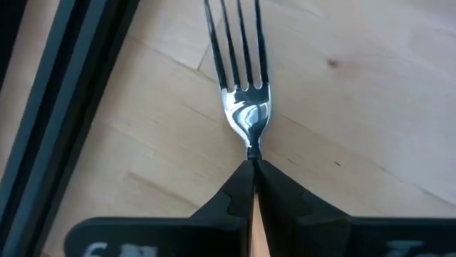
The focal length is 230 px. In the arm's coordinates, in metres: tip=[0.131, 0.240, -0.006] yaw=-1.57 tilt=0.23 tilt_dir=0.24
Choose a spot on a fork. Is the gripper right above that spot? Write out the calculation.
Fork: pixel (246, 102)
Going straight down, the gripper lands at: (250, 166)
Gap right in the picture ~ -0.003 m
Gap up in the picture ~ 0.032 m
Picture right, in the arm's axes = (cos(yaw), sin(yaw)) = (cos(-1.57), sin(-1.57)) = (0.001, -1.000)
Picture up, in the arm's axes = (-sin(yaw), cos(yaw)) = (1.000, 0.001)
Move = gap right * picture right + gap up * picture up = -0.003 * (0.001, -1.000) + 0.032 * (1.000, 0.001) = (0.032, 0.003) m
Goal = tip + move = (0.131, 0.240) + (0.032, 0.003) = (0.163, 0.243) m
Distance to move = sqrt(0.032**2 + 0.003**2) = 0.032 m
Lined up (within 0.02 m)? 0.032 >= 0.02, so no
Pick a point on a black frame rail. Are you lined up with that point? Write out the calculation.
Black frame rail: pixel (92, 21)
Going straight down, the gripper lands at: (250, 166)
Gap right in the picture ~ -0.067 m
Gap up in the picture ~ 0.066 m
Picture right, in the arm's axes = (cos(yaw), sin(yaw)) = (cos(-1.57), sin(-1.57)) = (0.001, -1.000)
Picture up, in the arm's axes = (-sin(yaw), cos(yaw)) = (1.000, 0.001)
Move = gap right * picture right + gap up * picture up = -0.067 * (0.001, -1.000) + 0.066 * (1.000, 0.001) = (0.066, 0.067) m
Goal = tip + move = (0.131, 0.240) + (0.066, 0.067) = (0.197, 0.307) m
Distance to move = sqrt(0.066**2 + 0.067**2) = 0.094 m
Lined up (within 0.02 m)? 0.094 >= 0.02, so no
